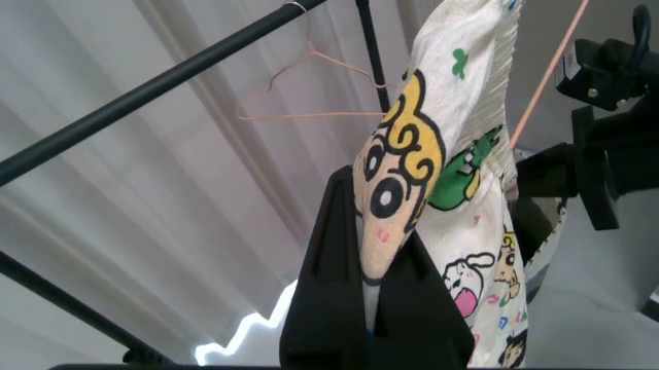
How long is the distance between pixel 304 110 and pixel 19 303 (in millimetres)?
979

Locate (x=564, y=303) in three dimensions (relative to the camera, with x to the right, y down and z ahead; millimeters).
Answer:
(792, 383, 1095)

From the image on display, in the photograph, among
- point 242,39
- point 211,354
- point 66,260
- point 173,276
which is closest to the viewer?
point 242,39

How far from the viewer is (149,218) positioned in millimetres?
1009

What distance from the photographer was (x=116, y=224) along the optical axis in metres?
0.959

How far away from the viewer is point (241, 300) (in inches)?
52.53

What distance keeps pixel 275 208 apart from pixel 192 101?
0.488 m

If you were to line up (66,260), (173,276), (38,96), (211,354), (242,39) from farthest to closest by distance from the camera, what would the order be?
(211,354), (173,276), (66,260), (38,96), (242,39)

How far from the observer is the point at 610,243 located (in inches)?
46.87

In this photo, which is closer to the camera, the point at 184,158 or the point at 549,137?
the point at 184,158

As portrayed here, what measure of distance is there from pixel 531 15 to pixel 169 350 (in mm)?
1919

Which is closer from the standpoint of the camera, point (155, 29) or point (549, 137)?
point (155, 29)

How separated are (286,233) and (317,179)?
9.92 inches

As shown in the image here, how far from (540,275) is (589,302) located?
270mm

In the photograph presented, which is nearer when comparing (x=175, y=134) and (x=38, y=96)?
(x=38, y=96)

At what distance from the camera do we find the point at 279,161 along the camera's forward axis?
1186mm

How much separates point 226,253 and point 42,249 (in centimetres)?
51.8

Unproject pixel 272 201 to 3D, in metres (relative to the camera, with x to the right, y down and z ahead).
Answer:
(-0.198, 0.051, 1.238)

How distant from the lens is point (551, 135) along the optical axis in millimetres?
1511

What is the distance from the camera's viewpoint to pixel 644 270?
109.4cm

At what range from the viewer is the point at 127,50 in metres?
0.808

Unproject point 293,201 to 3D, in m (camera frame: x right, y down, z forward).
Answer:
(-0.124, 0.053, 1.296)

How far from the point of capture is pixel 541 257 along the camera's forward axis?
2.765 ft
